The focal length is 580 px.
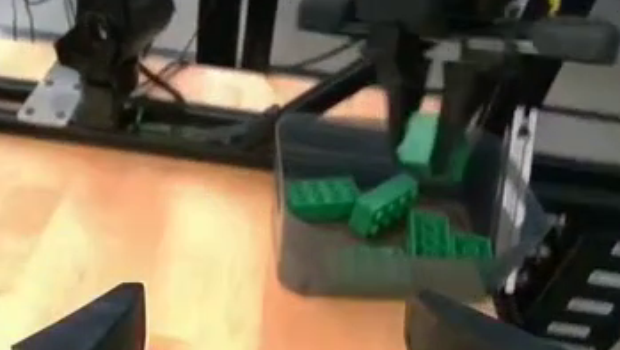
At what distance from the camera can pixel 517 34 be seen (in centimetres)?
34.7

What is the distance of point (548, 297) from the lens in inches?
24.95

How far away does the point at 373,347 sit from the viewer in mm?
427

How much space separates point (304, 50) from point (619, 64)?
4.659ft

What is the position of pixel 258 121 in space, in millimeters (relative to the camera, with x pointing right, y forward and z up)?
(-50, 541, 49)

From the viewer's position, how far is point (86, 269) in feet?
1.411

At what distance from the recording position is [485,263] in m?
0.460

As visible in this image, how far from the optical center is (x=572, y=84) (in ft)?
8.399

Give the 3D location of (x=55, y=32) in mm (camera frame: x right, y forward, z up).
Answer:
(-1084, 2376, 610)

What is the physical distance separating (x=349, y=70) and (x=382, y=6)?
0.179 meters

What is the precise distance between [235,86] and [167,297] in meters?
0.314

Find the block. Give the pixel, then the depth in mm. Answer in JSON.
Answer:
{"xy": [418, 141], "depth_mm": 402}

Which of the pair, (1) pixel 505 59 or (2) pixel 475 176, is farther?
(2) pixel 475 176

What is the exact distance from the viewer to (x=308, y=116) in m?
0.500

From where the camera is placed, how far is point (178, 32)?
8.187 ft

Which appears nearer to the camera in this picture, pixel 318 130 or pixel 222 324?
pixel 222 324

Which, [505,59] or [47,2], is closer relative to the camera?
[505,59]

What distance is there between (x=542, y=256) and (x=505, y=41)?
0.341m
